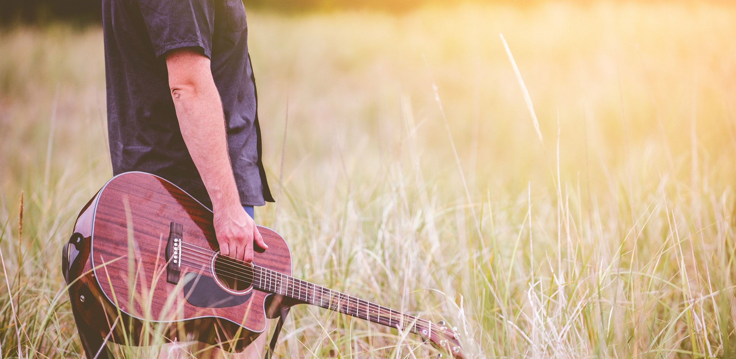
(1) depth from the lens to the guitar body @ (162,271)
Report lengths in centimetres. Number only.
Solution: 113
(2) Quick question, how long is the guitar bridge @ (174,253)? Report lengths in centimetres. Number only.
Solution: 14
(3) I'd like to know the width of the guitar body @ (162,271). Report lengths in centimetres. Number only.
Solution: 37
